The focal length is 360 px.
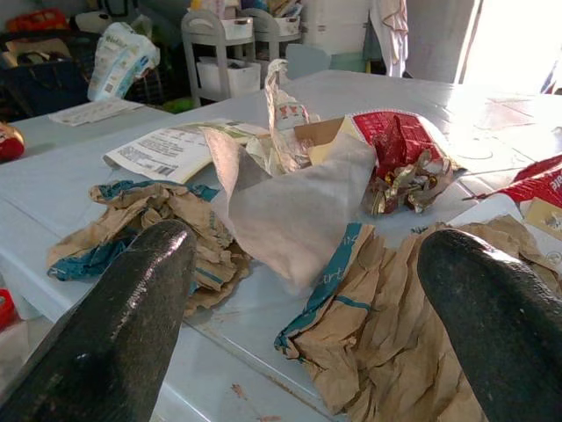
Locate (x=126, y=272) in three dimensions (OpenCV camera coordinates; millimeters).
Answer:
(-31, 13, 71)

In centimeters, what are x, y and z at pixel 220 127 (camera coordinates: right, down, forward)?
(-6.7, -8.8, 38.7)

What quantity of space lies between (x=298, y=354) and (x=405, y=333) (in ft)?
0.16

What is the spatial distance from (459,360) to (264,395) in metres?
0.10

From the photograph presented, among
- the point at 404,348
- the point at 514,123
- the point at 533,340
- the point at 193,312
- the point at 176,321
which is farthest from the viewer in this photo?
the point at 514,123

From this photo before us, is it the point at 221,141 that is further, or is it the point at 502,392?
the point at 221,141

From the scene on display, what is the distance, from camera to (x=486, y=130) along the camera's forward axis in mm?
486

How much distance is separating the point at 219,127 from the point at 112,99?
1253mm

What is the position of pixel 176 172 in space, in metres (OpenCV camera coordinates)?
(-0.089, -0.030, 0.302)

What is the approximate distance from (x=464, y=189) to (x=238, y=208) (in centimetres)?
22.4

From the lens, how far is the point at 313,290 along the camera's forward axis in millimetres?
191

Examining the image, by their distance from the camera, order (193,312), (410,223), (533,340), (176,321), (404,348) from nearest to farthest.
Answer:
(533,340) → (176,321) → (404,348) → (193,312) → (410,223)

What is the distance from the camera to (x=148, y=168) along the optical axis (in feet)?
1.03

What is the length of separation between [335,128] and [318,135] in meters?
0.02

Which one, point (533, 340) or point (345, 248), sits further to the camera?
point (345, 248)

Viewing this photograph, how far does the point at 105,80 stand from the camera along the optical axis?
1.49m

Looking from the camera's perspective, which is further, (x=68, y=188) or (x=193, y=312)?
(x=68, y=188)

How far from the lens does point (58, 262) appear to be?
20.5 centimetres

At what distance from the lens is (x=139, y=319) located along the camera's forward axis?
66 millimetres

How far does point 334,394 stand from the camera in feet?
0.49

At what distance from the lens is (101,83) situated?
4.923 feet

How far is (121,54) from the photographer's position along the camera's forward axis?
4.880ft

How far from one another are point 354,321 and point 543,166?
256mm
